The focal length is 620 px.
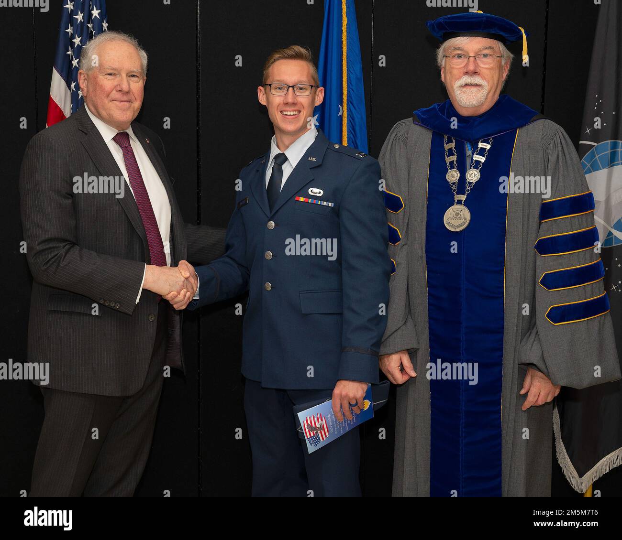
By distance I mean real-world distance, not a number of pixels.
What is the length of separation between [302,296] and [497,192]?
3.15 ft

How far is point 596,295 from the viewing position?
2.65 metres

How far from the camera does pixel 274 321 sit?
2.67m

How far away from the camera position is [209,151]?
11.9 ft

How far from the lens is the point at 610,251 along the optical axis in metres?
3.30

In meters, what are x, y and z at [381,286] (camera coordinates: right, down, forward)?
(0.29, 0.07, 2.59)

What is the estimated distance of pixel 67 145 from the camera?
103 inches

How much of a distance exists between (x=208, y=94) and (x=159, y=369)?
5.41 ft

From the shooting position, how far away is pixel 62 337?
104 inches

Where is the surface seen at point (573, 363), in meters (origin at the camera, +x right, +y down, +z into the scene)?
(1.10, 0.39, 2.58)

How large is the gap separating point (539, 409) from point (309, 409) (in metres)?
1.03

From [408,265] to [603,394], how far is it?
4.64 feet

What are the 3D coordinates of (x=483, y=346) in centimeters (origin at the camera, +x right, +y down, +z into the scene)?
(76, 34, 270)

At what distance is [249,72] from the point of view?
358 centimetres

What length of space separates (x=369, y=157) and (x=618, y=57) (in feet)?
5.34

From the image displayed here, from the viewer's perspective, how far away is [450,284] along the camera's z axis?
2.72m

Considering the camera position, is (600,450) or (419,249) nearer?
(419,249)

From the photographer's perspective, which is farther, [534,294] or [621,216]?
[621,216]

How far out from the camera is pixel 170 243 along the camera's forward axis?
2920 mm

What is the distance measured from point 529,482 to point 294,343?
1215mm
